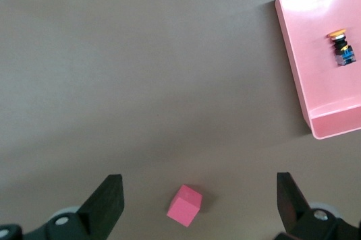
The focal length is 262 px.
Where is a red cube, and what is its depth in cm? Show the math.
Location: (185, 205)
Opposite edges: (173, 198), (197, 213)
Size in the image = sqrt((197 - 173)^2 + (213 - 198)^2) = 28 px
True size ≈ 6.7 cm
Distance from the camera = focal length * true size / size in the image = 262 * 6.7 / 28 = 62.7 cm
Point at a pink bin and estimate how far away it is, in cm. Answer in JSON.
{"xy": [294, 61], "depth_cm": 53.2}
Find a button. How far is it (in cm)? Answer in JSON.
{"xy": [343, 48], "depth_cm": 57.6}
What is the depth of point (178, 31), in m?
0.62
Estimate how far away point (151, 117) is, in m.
0.66
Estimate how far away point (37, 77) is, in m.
0.66
